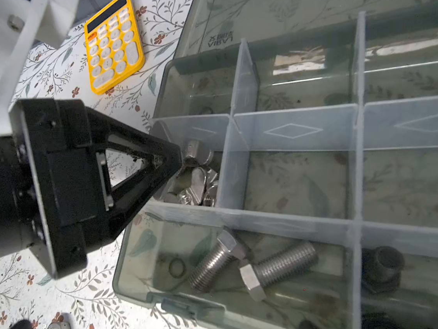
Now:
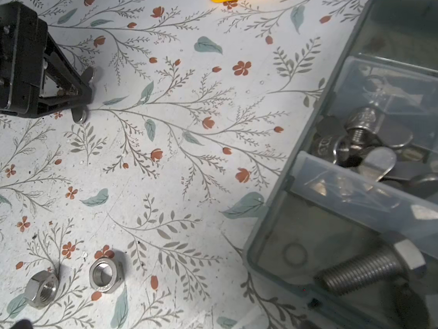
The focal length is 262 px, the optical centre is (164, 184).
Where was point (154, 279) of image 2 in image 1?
[91, 326]
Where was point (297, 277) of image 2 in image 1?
[181, 285]
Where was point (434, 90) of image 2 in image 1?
[200, 121]
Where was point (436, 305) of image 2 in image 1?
[246, 274]
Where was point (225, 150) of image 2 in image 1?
hidden
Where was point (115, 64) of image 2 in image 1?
hidden
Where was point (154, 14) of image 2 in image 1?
hidden
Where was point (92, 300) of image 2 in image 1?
out of view
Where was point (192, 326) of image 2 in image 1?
out of view
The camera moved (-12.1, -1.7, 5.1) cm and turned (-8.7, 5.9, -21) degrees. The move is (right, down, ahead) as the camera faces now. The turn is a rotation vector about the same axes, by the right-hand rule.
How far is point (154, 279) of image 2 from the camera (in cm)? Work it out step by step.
Same point in image 1: (91, 326)
Lens distortion: small, but non-square pixels can throw off triangulation
Depth ≈ 20.2 cm
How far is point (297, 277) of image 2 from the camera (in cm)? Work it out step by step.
Same point in image 1: (181, 285)
Lens distortion: small, but non-square pixels can throw off triangulation
Depth ≈ 17.6 cm
